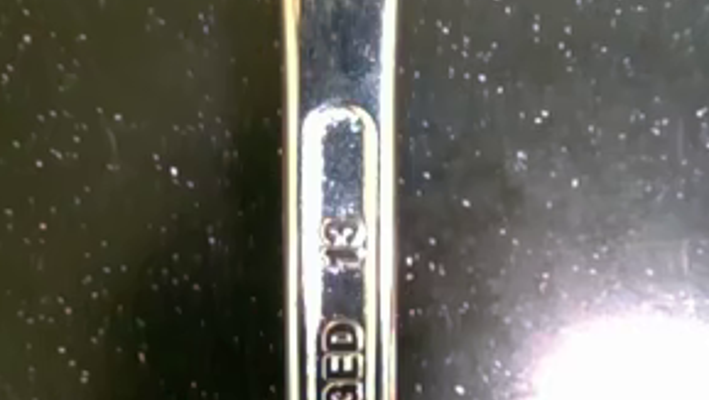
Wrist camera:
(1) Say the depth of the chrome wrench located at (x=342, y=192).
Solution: 9 centimetres
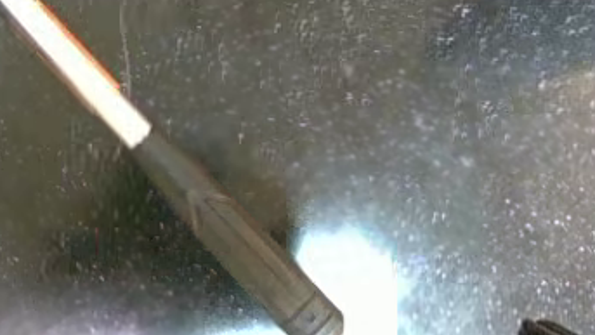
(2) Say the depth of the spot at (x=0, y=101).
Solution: 16 centimetres
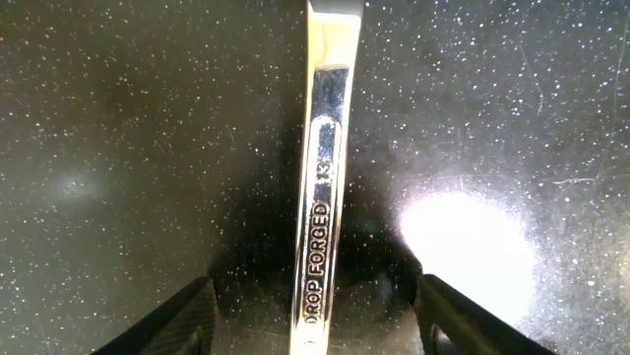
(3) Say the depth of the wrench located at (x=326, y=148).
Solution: 9 centimetres
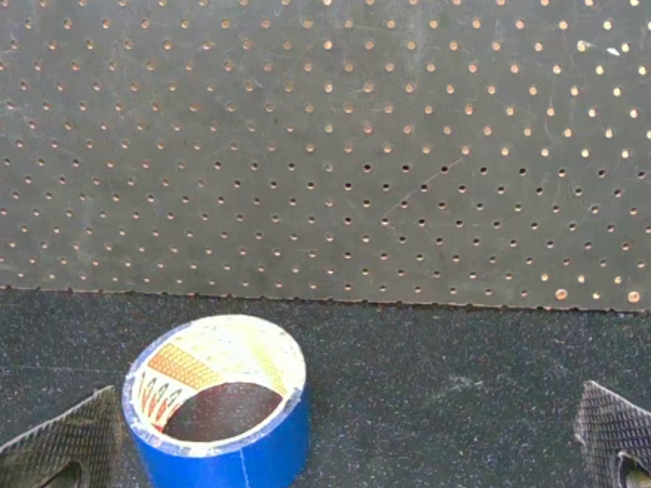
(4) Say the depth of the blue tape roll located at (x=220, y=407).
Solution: 29 centimetres
